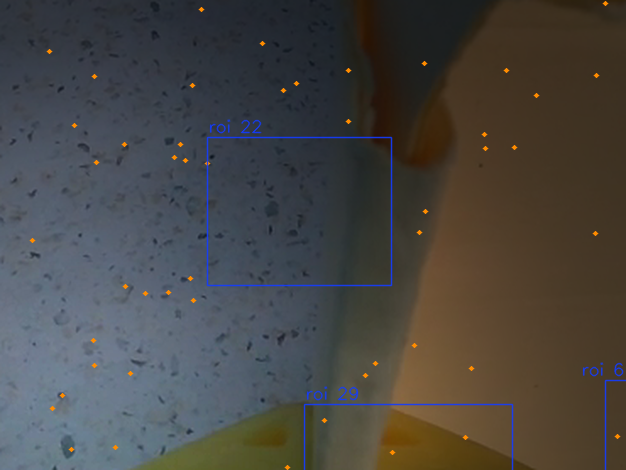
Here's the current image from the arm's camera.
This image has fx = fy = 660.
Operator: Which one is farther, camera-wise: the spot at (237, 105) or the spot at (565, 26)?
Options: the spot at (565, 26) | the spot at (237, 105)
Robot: the spot at (237, 105)
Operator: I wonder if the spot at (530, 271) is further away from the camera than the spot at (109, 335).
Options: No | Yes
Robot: No
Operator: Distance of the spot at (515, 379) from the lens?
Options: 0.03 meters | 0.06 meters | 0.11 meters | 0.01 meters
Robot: 0.11 meters
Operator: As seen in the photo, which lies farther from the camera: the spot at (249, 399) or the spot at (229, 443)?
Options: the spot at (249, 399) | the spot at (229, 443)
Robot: the spot at (249, 399)
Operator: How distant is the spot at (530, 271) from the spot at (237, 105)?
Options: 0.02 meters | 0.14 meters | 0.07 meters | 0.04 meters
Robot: 0.14 meters
